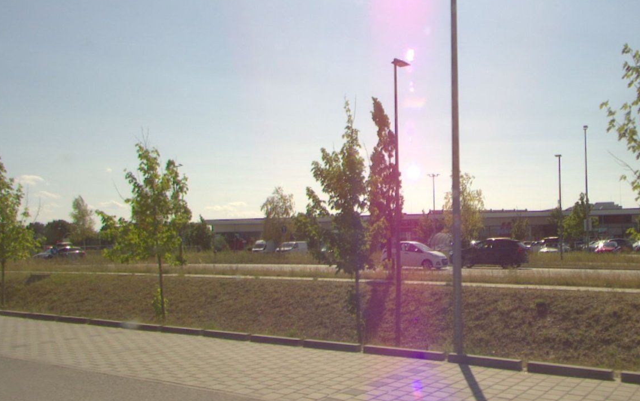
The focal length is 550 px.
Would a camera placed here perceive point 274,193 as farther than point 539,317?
Yes

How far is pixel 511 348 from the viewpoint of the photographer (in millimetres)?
12782

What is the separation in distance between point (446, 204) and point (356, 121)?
31034 millimetres

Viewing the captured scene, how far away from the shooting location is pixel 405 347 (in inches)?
565

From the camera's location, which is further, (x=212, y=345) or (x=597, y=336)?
(x=597, y=336)

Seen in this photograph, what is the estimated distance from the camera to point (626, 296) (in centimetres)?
1283

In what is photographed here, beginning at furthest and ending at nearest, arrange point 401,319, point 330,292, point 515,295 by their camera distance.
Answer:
point 330,292
point 401,319
point 515,295

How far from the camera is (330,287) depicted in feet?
61.3

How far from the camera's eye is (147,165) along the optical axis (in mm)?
17758

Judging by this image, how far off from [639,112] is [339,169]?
704 cm

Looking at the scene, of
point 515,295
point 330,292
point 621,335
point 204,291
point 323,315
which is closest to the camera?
point 621,335

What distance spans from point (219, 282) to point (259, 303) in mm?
3093

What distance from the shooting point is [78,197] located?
211 feet

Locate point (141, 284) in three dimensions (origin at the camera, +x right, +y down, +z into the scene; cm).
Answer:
(-704, 326, 2345)

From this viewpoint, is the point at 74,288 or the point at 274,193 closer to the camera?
the point at 74,288

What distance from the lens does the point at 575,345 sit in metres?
11.9

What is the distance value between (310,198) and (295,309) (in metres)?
5.49

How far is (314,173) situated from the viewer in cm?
1352

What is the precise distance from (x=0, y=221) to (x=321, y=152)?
14.0 meters

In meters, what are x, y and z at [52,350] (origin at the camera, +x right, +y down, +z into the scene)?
(-3.91, 2.16, 8.83)

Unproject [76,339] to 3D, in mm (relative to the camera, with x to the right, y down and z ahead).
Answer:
(-3991, 2249, 9871)

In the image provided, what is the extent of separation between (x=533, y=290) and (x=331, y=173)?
6.48 meters

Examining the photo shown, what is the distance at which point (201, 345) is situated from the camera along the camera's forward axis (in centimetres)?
888
